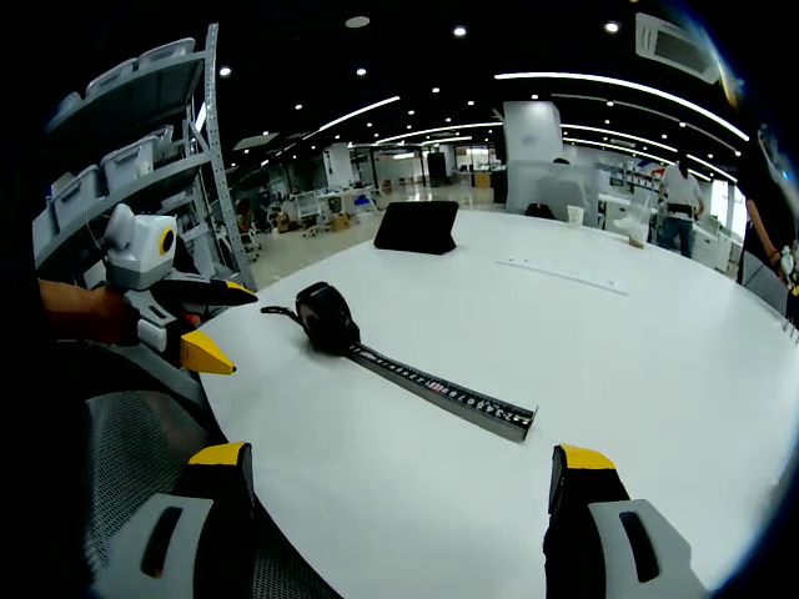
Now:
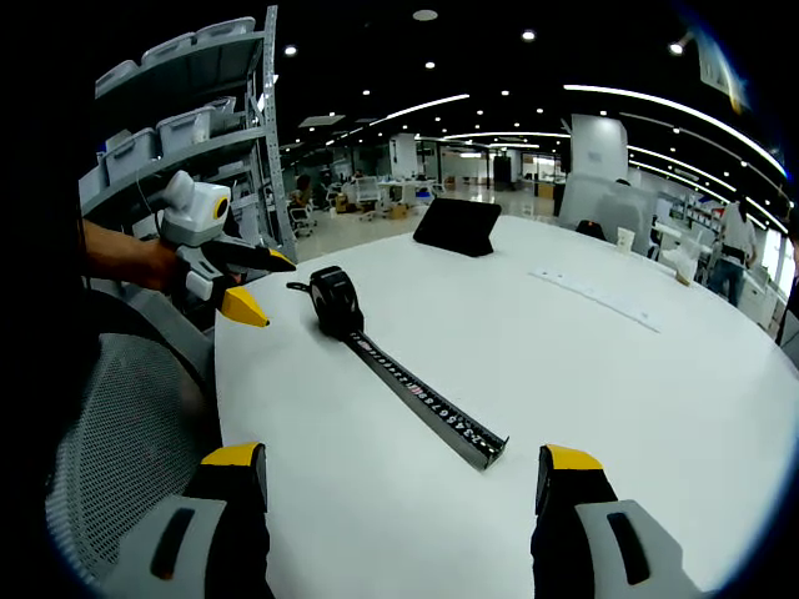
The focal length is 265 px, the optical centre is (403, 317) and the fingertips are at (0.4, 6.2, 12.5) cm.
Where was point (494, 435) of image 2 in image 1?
[523, 409]
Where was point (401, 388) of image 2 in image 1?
[420, 389]
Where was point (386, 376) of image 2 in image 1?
[401, 380]
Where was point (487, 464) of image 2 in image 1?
[525, 435]
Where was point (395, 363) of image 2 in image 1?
[405, 367]
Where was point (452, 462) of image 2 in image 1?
[487, 442]
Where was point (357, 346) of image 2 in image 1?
[361, 358]
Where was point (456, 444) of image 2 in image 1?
[489, 425]
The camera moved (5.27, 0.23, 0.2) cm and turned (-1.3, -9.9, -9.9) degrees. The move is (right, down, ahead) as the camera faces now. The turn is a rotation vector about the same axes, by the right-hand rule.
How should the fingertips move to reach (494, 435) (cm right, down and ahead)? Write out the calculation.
Match in image 1: (523, 409)
Lens distortion: too large to triangulate
Depth by eye ≈ 19.2 cm
Right of the camera ≈ 7.4 cm
Down from the camera ≈ 9.7 cm
Offset = (right, down, depth) − fingertips = (7.4, 9.7, 19.2) − (0.4, 6.2, 12.5) = (7.0, 3.5, 6.7) cm
Would the fingertips close on that exact spot? no
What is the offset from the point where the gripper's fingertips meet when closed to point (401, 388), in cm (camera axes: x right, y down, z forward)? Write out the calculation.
Match in image 1: (420, 389)
Lens distortion: small
With the camera's turn undone = (420, 389) rotated by (1.3, 9.9, 9.9) degrees = (454, 390)
Parallax in x = 454 − 401 = 53 px
Pixels from centre = 454 − 403 = 51 px
Depth = (focal length × move right − pixels from centre × move ahead) / parallax = (265 × 5.27 − 51 × 0.2) / 53 = (1396.55 − 10.2) / 53 = 1386.35 / 53 = 26.2 cm
Right of the camera ≈ -0.2 cm
Down from the camera ≈ 7.3 cm
Offset = (right, down, depth) − fingertips = (-0.2, 7.3, 26.2) − (0.4, 6.2, 12.5) = (-0.6, 1.1, 13.7) cm
Would the fingertips close on that exact spot? no
